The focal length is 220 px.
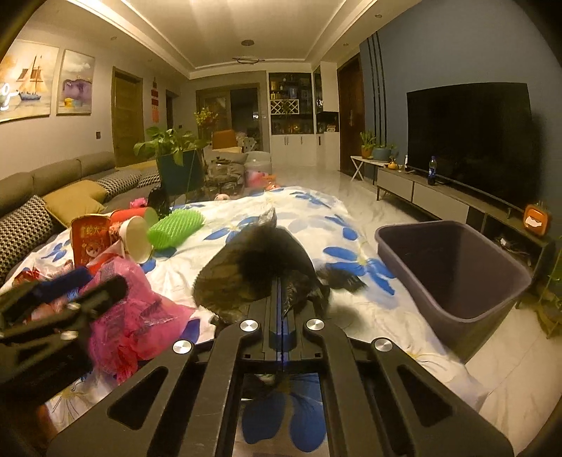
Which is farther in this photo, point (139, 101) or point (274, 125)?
point (274, 125)

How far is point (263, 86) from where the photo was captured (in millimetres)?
4247

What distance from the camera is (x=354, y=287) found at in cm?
20.5

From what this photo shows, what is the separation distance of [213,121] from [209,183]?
9.887 ft

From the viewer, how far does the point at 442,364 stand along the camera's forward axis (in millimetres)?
125

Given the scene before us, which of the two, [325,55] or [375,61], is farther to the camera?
[325,55]

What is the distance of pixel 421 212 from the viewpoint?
1.881 meters

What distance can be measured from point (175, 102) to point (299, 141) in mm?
3237

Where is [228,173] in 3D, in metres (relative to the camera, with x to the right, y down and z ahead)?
(-0.288, -0.313, 1.150)

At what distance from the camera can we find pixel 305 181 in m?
3.405

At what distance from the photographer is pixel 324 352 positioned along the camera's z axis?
0.065 meters

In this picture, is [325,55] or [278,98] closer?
[325,55]

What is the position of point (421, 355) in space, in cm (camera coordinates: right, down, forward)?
(12.2, 10.9, 13.6)

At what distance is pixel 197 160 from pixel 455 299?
33.91 inches

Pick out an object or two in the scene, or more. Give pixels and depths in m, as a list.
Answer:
- black plastic bag (253, 267): 0.124 m
- grey bin (453, 267): 0.340 m
- potted plant (176, 158): 0.601 m

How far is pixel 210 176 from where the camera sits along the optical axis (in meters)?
1.105

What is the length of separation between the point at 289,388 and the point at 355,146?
4.082 metres

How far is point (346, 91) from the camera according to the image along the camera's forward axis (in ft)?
11.452
